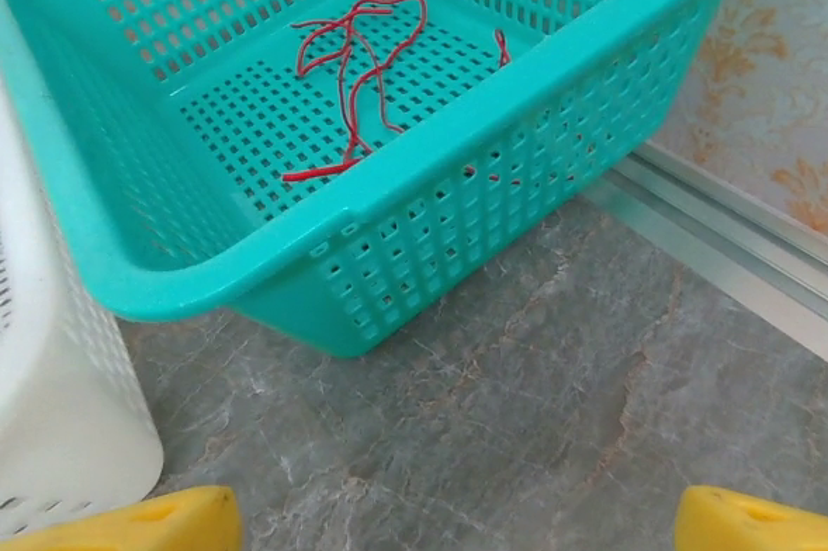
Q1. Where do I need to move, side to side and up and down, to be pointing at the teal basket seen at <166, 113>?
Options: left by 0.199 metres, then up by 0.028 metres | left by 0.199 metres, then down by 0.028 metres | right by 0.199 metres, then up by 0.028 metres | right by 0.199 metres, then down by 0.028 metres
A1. left by 0.199 metres, then up by 0.028 metres

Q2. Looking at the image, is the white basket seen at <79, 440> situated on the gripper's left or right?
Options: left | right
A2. left

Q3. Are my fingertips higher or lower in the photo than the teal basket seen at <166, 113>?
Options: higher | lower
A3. lower

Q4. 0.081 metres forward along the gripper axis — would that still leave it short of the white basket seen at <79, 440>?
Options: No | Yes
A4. No

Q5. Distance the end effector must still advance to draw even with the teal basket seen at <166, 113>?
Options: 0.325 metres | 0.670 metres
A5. 0.325 metres

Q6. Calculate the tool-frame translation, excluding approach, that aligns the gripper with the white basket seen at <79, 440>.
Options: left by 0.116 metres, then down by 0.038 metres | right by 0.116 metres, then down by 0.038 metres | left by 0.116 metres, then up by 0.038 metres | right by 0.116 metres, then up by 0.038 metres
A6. left by 0.116 metres, then down by 0.038 metres

